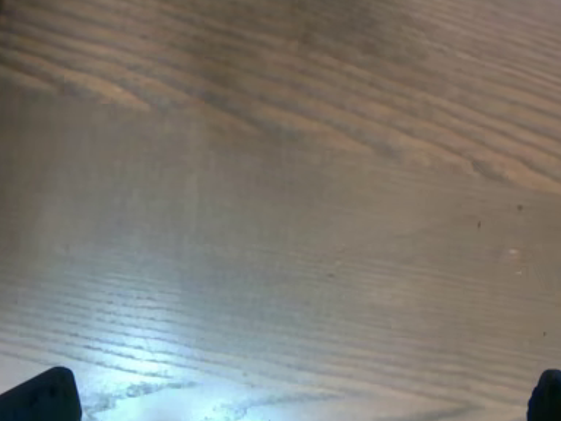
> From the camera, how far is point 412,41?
35.5 cm
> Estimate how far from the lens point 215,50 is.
33.3 cm
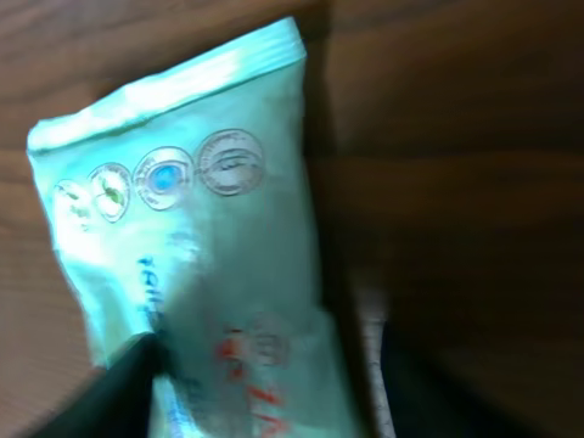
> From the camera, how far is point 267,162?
8.2 cm
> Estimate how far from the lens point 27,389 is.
17.5 cm
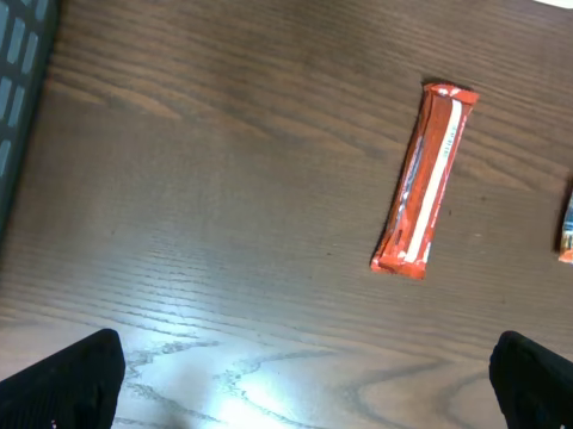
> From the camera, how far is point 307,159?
34.3 cm
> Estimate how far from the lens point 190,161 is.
32.8 cm
